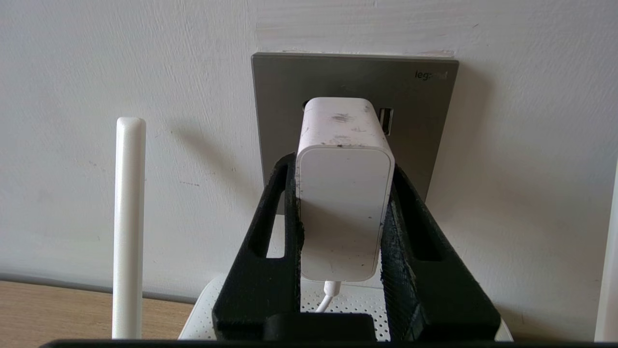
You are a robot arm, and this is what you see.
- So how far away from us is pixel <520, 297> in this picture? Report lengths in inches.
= 7.3
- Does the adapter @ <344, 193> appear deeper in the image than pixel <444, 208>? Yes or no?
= No
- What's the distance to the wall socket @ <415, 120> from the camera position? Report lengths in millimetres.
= 132
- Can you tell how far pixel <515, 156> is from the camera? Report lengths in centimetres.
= 14.1
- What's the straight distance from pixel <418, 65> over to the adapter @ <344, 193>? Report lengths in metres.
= 0.061
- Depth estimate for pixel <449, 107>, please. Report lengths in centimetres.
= 13.3
